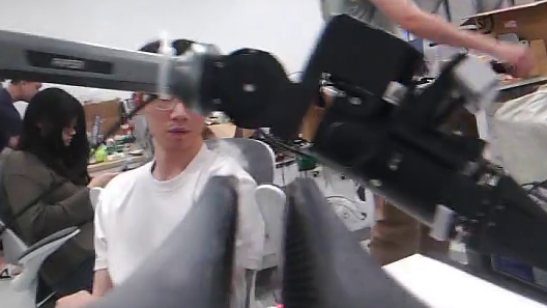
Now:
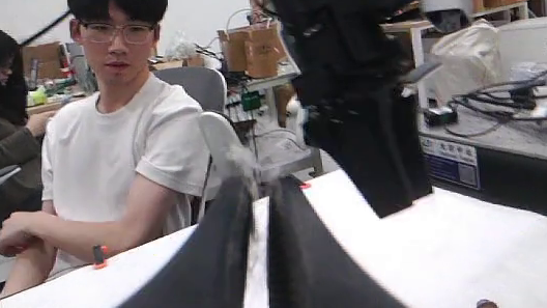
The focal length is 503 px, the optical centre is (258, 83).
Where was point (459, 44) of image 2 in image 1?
[524, 109]
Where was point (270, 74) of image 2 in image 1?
hidden
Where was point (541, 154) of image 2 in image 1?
out of view
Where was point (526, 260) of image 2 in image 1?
out of view
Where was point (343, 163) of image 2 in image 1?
moved
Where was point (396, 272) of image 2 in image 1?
out of view
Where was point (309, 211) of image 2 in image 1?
on the gripper
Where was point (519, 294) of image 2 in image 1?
out of view
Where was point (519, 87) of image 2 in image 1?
out of view
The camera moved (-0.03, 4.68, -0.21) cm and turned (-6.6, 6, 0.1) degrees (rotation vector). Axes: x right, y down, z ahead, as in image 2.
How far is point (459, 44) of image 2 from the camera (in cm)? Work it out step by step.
Same point in image 1: (524, 109)
Lens distortion: small
With the camera's turn undone = (524, 109) rotated by (6.6, -6, -0.1) degrees = (460, 51)
Disparity in y = 51 - 44 = 7 px, too small to triangulate
Estimated depth ~ 326.6 cm
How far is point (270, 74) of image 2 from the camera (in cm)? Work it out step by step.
Same point in image 1: hidden, so can't triangulate
Estimated depth ~ 276.9 cm
